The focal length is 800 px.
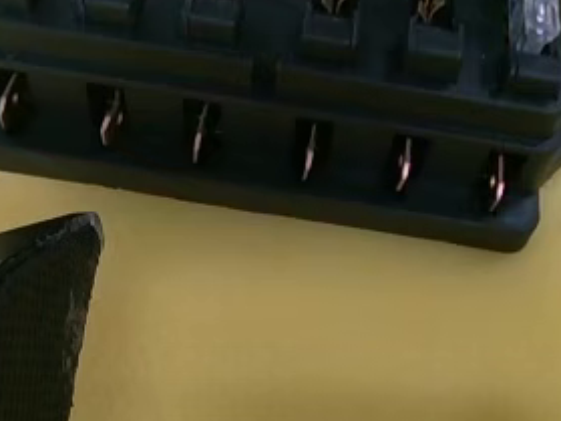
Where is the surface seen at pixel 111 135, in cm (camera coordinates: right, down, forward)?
(-2.9, -1.3, 13.7)

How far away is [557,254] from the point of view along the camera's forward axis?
5.55 inches

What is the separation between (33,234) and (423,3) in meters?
0.073

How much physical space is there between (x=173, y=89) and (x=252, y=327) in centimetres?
4.2

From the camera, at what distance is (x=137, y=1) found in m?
0.122

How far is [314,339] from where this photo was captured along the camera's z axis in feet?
0.444

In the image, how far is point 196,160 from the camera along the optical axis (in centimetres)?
13.7

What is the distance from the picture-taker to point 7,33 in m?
0.124

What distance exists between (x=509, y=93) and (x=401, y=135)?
1.8 cm

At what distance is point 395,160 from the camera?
0.437ft

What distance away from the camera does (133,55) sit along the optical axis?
0.124m

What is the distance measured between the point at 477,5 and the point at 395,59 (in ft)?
0.060

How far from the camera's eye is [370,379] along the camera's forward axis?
13.2 centimetres

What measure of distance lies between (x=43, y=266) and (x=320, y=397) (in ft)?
0.198

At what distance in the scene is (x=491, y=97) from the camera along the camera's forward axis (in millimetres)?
119

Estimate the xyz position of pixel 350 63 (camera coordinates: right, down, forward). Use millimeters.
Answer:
(11, -22, 120)

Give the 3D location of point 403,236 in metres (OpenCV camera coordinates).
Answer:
(0.022, 0.005, 0.143)

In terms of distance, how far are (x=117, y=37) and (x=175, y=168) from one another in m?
0.026
